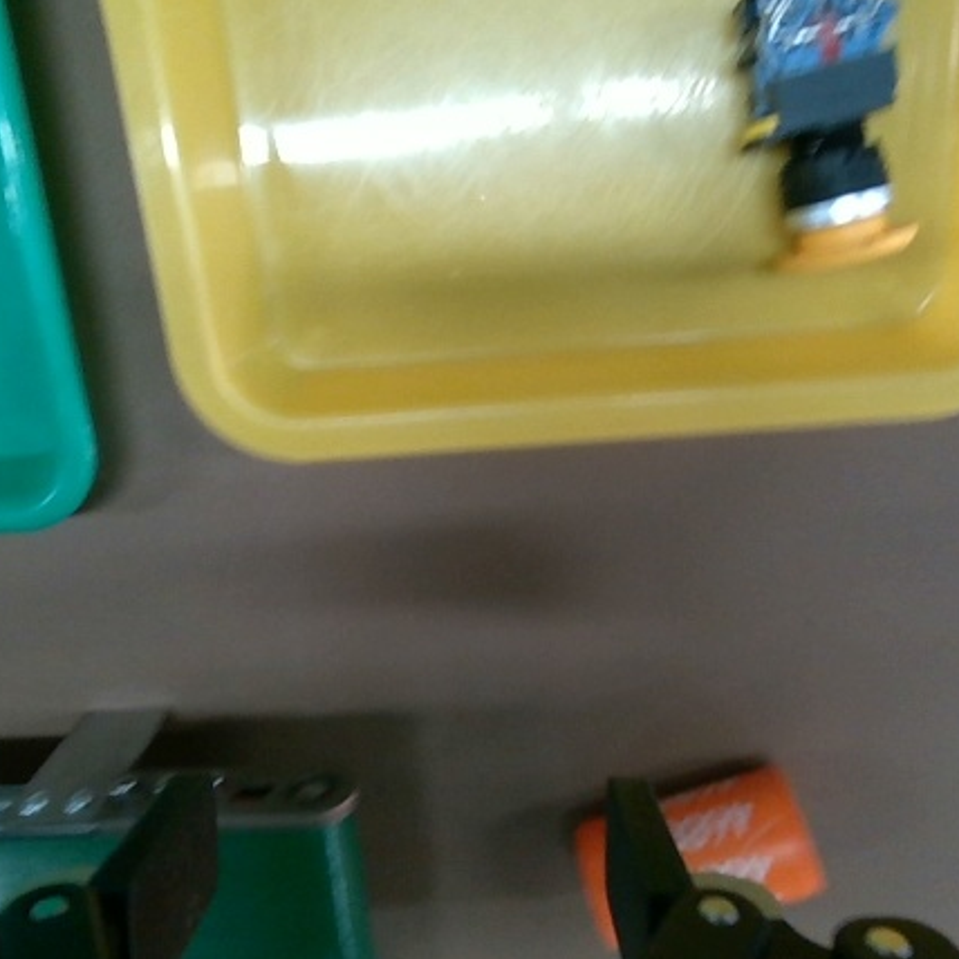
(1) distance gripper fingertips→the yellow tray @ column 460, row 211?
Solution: 7.4 in.
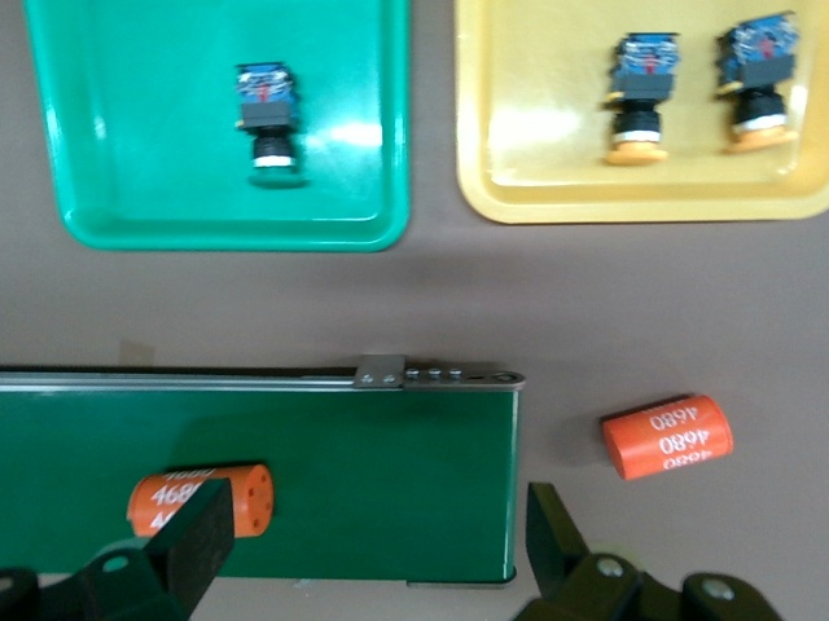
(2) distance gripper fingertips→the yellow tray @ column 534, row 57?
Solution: 12.2 in.
